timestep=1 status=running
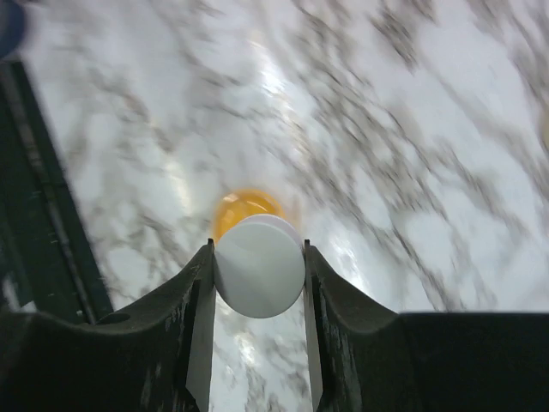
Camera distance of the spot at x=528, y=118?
Somewhere near 33.6 centimetres.
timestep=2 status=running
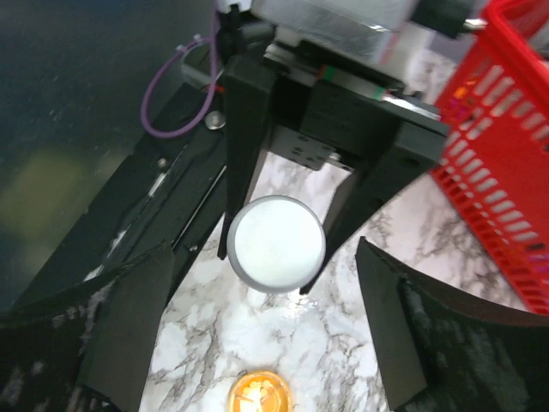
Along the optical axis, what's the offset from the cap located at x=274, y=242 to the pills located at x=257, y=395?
The pills located at x=257, y=395 is farther by 25.5 centimetres.
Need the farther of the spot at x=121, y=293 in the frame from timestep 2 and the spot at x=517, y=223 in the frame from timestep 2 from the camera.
I'd go with the spot at x=517, y=223 in the frame from timestep 2.
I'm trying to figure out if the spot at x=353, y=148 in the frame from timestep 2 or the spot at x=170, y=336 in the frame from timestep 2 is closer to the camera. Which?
The spot at x=353, y=148 in the frame from timestep 2 is closer.
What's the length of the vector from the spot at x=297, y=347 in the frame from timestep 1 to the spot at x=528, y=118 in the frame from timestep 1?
Somewhere around 33.0 centimetres.
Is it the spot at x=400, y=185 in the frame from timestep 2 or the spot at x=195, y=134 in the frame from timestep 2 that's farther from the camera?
the spot at x=195, y=134 in the frame from timestep 2
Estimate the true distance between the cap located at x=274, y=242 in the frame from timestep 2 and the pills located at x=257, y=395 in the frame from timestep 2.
Roughly 33.1 centimetres.
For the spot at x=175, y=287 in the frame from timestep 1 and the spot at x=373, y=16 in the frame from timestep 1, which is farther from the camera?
Farther: the spot at x=373, y=16 in the frame from timestep 1
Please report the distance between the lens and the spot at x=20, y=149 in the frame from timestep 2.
It's about 46.0 centimetres away.
